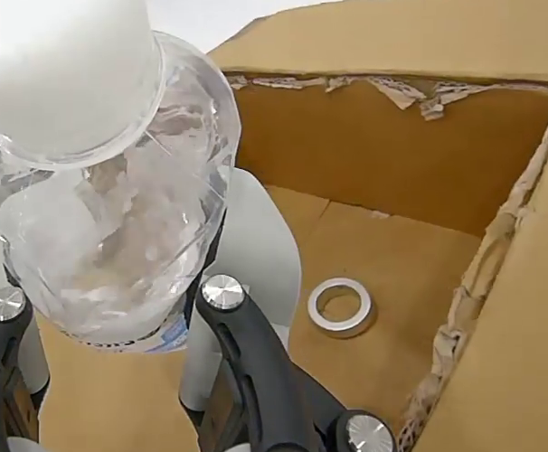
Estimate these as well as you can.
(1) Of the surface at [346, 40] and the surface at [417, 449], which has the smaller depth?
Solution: the surface at [417, 449]
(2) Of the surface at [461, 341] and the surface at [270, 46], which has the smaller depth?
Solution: the surface at [461, 341]
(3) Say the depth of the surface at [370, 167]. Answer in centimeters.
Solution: approx. 40.7cm
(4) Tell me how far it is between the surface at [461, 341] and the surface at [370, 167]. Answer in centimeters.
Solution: approx. 21.9cm
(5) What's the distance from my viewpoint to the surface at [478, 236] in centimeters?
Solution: approx. 40.5cm
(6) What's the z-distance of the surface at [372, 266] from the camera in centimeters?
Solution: approx. 42.1cm
